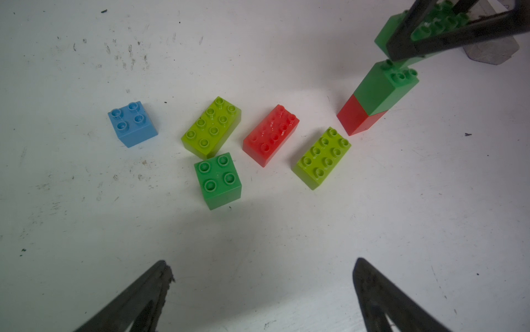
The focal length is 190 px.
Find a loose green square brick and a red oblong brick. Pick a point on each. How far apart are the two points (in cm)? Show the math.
Loose green square brick: pixel (218, 181), depth ≈ 15.2 cm
Red oblong brick: pixel (270, 135), depth ≈ 19.6 cm
Difference across the image ≈ 6.1 cm
Depth difference = 19.6 - 15.2 = 4.4 cm
Straight-line distance = sqrt(difference across the image^2 + depth difference^2) = sqrt(6.1^2 + 4.4^2) = 7.5 cm
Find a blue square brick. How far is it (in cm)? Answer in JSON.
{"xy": [132, 123], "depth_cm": 18.3}
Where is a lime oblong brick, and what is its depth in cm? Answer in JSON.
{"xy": [321, 158], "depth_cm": 19.6}
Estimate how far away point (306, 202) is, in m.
0.197
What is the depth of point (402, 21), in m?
0.131
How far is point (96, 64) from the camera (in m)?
0.228
